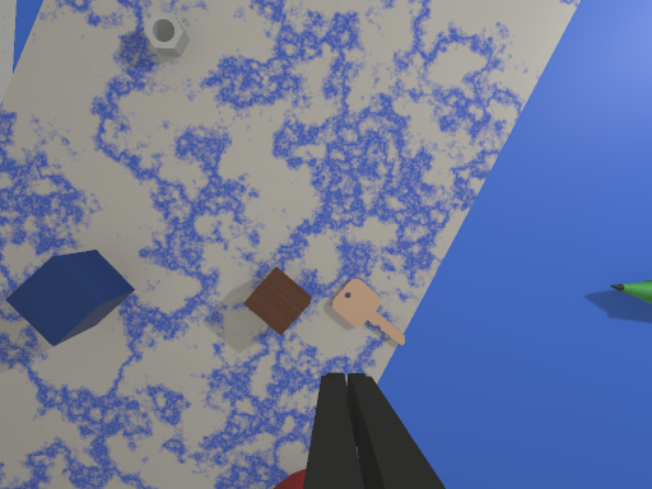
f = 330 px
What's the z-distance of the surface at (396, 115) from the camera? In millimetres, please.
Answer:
About 206 mm
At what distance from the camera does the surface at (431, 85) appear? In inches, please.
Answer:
About 8.1 in
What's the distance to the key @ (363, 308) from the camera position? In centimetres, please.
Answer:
About 21.3 cm
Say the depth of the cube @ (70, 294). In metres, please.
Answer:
About 0.175 m
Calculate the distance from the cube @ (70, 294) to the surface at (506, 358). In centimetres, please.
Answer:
About 26.7 cm
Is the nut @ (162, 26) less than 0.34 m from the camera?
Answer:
Yes
